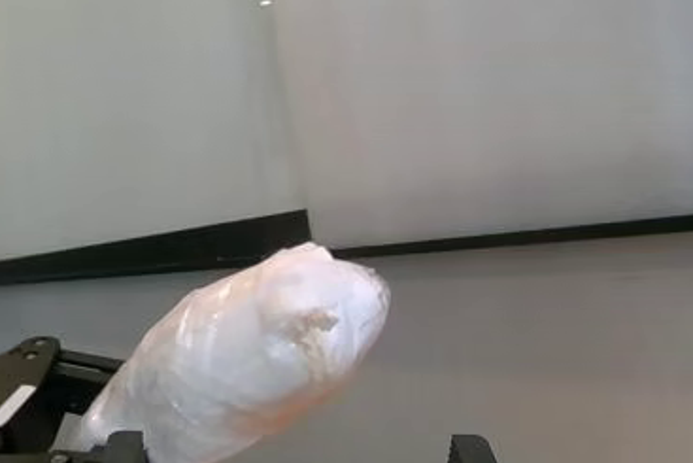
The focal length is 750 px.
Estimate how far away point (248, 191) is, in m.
0.908
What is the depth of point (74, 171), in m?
1.308
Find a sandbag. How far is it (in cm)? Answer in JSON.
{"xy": [248, 356], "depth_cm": 19.7}
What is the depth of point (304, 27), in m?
0.746
